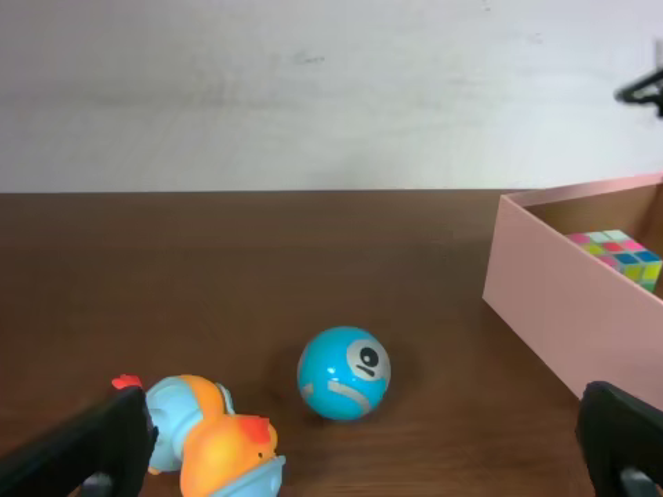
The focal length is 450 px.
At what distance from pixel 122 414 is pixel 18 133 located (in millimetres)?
643

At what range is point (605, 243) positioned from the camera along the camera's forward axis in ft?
1.173

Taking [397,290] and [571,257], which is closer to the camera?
[571,257]

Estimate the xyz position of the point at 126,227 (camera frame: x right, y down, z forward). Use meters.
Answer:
(-0.238, -0.025, 0.544)

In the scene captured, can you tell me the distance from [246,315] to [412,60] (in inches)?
14.23

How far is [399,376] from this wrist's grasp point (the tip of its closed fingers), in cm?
23.9

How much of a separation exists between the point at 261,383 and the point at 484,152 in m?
0.432

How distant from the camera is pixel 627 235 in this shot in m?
0.391

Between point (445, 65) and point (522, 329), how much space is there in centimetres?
34.4

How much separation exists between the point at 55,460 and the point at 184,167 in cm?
58.0

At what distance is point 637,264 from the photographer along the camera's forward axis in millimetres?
329

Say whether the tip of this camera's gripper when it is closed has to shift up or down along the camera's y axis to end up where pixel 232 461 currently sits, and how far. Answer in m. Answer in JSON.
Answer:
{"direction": "down", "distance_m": 0.068}

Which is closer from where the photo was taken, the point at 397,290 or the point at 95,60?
the point at 397,290

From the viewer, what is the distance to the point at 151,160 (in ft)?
1.998

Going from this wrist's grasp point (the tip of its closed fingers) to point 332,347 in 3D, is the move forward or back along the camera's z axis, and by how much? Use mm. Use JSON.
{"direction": "forward", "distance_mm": 171}

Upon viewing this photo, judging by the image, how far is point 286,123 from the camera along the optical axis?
22.78 inches

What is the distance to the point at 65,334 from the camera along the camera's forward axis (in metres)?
0.379

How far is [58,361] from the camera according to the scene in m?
0.352

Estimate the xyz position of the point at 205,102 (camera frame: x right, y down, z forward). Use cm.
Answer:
(-15.5, -18.0, 56.8)

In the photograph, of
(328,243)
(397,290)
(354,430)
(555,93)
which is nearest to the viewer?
(354,430)

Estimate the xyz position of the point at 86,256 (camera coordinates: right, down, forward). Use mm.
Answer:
(-253, 8, 486)

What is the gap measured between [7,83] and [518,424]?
0.659 m

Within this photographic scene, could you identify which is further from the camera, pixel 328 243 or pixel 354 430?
pixel 328 243

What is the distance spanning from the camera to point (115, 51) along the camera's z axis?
0.542 meters

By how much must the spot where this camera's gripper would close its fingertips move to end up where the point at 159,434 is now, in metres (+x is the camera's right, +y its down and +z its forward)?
(-0.096, 0.063, 0.145)

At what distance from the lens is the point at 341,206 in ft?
1.890

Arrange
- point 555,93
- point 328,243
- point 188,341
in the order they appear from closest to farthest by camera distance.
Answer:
point 188,341
point 328,243
point 555,93
